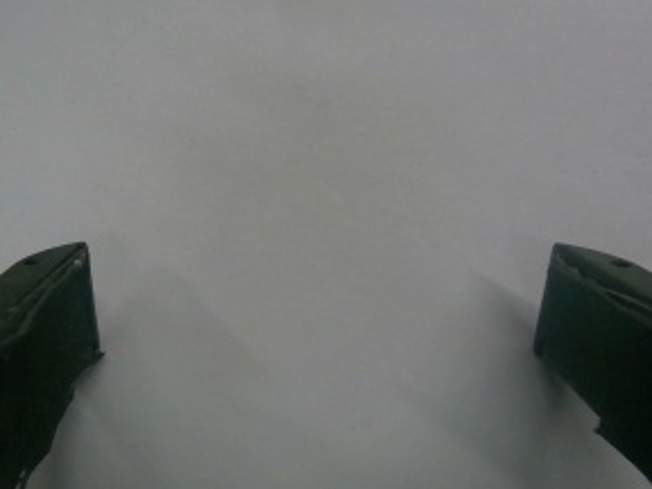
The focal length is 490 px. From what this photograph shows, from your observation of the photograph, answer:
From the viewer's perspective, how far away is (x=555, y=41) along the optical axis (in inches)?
5.97

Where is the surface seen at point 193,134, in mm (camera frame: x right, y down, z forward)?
(-36, -29, 128)

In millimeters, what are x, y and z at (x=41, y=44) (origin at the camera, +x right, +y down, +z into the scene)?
(-85, -60, 138)

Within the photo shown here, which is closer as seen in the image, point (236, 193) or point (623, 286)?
point (623, 286)

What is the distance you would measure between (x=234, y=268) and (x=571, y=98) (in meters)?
0.104

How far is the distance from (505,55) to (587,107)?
0.027 m

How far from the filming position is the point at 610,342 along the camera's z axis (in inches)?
3.08

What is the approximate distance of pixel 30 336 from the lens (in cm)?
6.5

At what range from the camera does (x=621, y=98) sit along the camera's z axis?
14.4cm

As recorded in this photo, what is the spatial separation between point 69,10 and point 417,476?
0.528ft

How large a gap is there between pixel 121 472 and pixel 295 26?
0.416ft

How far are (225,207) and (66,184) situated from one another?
42mm

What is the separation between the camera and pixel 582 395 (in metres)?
0.085

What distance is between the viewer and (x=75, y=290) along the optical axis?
0.081 meters

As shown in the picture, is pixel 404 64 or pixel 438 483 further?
pixel 404 64

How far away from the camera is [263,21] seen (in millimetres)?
146

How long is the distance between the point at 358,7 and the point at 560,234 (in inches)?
3.47

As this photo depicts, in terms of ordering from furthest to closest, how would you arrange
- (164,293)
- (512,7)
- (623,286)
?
(512,7)
(164,293)
(623,286)

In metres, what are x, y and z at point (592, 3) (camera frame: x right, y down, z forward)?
(0.082, -0.075, 0.160)

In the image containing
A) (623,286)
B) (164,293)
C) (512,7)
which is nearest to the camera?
(623,286)

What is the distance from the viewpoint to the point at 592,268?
84 millimetres

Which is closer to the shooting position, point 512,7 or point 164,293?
point 164,293

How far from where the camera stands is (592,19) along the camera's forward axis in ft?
0.516
